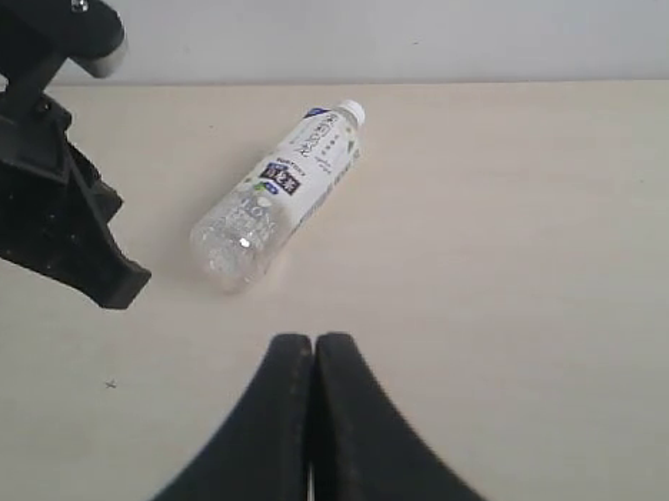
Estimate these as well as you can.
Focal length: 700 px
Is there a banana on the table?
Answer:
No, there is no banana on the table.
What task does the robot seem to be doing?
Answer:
It seems to be getting ready to pick up or move a plastic bottle lying on the table.
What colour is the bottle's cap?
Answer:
The bottle's cap is white.
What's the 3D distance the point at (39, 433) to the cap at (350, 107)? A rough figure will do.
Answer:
349 mm
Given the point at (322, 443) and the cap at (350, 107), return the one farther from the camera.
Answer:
The cap at (350, 107)
